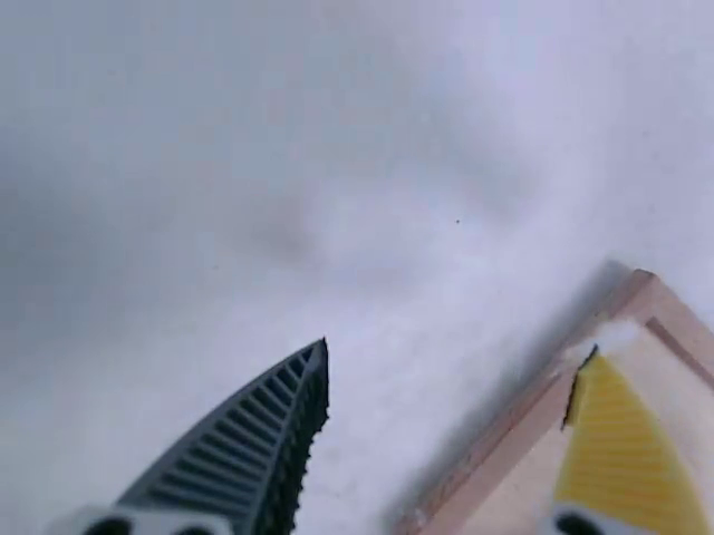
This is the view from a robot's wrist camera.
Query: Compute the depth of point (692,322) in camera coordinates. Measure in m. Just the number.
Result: 0.164
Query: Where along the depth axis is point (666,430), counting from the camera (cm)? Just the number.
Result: 16.9
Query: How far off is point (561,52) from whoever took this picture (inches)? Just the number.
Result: 5.8
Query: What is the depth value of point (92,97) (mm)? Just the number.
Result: 133
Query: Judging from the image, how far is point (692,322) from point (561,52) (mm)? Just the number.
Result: 96
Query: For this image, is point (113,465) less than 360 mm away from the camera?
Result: yes
